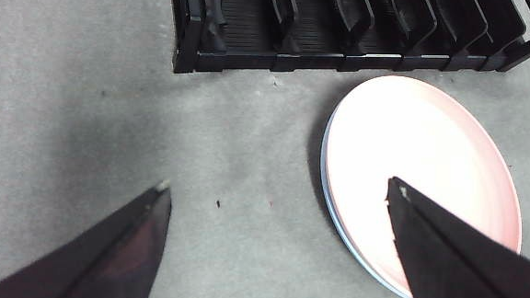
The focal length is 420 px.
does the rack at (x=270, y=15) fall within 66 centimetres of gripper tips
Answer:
Yep.
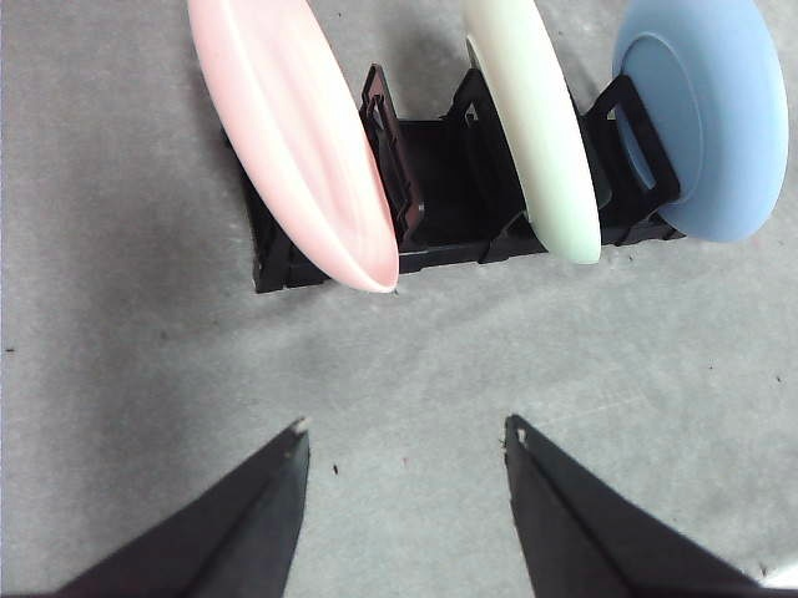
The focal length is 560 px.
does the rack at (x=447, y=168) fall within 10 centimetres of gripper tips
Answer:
Nope.
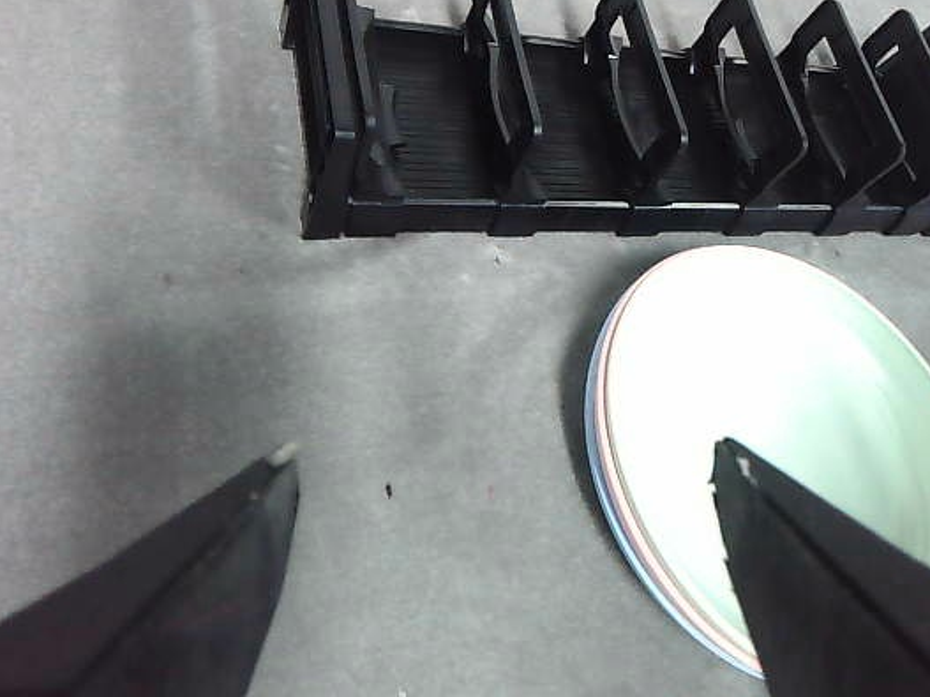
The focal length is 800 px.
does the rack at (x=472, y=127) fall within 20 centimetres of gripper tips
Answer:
Nope.
